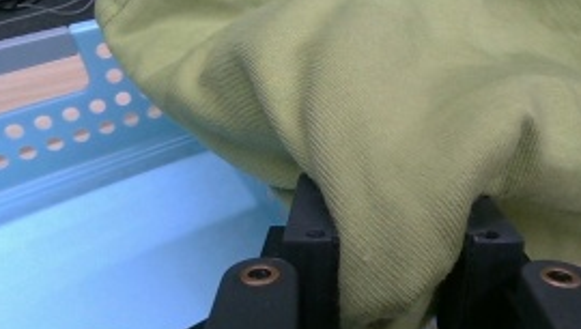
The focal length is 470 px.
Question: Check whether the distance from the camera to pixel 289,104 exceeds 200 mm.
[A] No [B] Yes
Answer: [A]

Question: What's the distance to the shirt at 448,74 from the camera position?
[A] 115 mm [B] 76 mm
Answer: [A]

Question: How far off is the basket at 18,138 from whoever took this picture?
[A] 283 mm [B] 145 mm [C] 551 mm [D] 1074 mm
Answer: [A]

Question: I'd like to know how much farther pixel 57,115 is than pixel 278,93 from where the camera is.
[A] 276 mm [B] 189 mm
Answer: [B]

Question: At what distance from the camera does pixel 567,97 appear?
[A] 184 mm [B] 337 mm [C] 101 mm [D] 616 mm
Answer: [C]

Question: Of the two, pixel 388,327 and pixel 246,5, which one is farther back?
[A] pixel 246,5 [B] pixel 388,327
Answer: [A]

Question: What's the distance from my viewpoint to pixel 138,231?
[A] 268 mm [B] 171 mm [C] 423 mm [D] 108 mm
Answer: [A]

